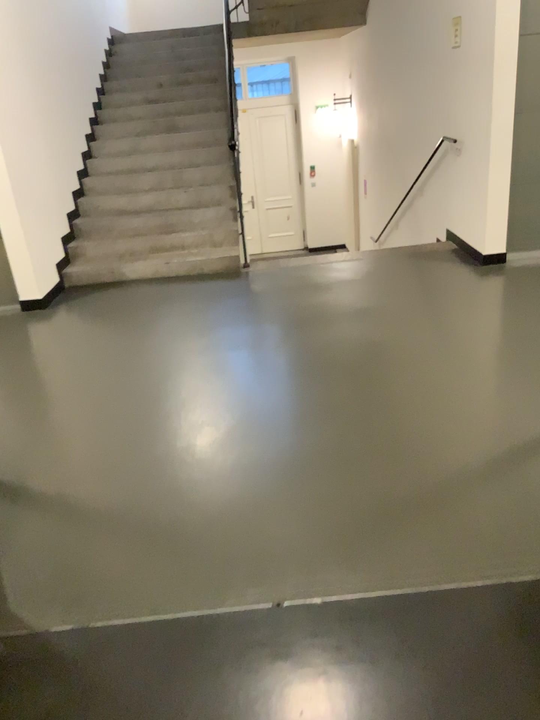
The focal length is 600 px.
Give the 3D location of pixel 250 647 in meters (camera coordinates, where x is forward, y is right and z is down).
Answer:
(1.70, -0.05, 0.83)

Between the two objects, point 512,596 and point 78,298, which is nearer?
point 512,596

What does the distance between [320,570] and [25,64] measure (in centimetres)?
434

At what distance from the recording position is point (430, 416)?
9.06 feet

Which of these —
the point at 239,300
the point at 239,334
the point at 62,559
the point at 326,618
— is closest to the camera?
the point at 326,618

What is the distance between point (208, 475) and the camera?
251 cm

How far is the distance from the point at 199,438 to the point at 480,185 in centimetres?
320

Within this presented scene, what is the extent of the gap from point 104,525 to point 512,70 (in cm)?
401

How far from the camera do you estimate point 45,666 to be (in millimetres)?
1697

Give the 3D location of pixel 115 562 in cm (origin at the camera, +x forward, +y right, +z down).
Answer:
(208, -53, 73)

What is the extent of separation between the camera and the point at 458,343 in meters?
3.44

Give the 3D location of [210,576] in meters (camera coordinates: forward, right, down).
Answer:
(1.98, -0.19, 0.74)

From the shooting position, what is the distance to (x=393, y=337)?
142 inches

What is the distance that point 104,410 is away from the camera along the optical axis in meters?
3.10

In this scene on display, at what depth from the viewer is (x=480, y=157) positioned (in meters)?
4.67

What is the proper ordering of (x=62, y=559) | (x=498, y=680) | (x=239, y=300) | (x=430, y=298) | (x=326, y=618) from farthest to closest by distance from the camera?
(x=239, y=300) → (x=430, y=298) → (x=62, y=559) → (x=326, y=618) → (x=498, y=680)

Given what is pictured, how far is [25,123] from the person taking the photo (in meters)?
4.50

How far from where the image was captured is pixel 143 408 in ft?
10.2

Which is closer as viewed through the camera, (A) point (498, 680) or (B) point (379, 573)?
(A) point (498, 680)

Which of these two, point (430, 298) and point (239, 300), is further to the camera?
point (239, 300)

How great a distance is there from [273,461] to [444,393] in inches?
37.7

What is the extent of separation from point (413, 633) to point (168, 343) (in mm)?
2554

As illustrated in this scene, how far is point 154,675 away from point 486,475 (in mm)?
1408
